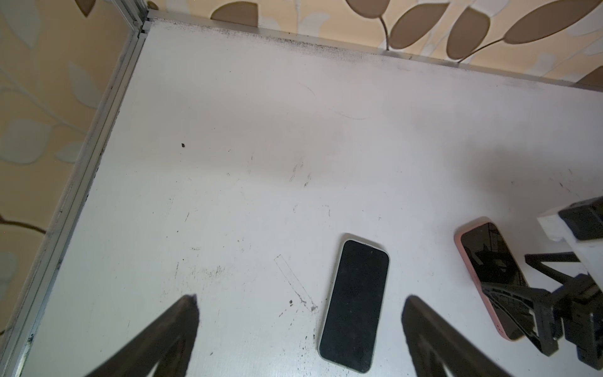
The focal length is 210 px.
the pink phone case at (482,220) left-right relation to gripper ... right
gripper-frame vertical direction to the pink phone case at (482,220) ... down
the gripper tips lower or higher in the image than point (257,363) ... higher
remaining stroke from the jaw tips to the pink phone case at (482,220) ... 22.5 cm
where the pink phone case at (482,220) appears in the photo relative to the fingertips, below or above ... above
